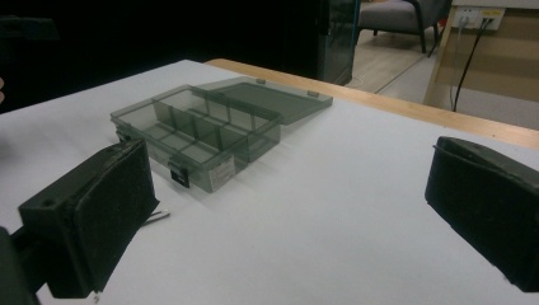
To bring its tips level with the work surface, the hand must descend 13.0 cm.
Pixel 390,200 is 0.0 cm above the work surface.
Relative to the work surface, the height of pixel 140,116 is 2.5 cm.
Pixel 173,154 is 3.8 cm above the work surface.
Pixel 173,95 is 3.6 cm above the work surface.
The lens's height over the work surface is 19.8 cm.
